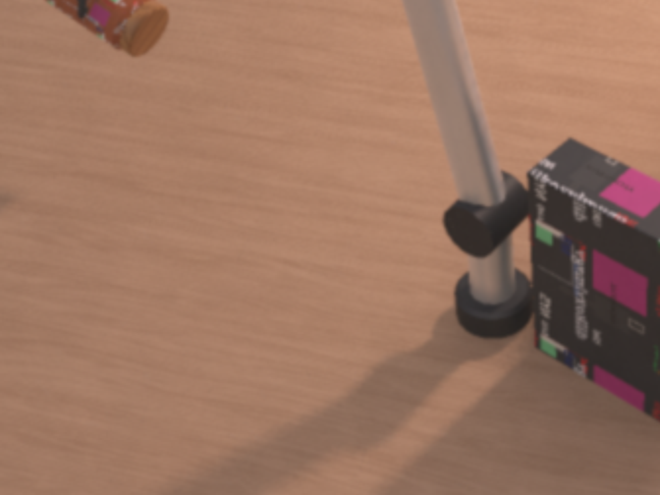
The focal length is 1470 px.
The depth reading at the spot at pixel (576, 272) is 1.24 m.
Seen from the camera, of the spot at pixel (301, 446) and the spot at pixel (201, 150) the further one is the spot at pixel (201, 150).
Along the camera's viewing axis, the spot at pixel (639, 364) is 1.24 m out.
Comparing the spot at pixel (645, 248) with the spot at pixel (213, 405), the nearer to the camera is the spot at pixel (645, 248).
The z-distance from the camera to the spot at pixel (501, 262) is 1.32 m.
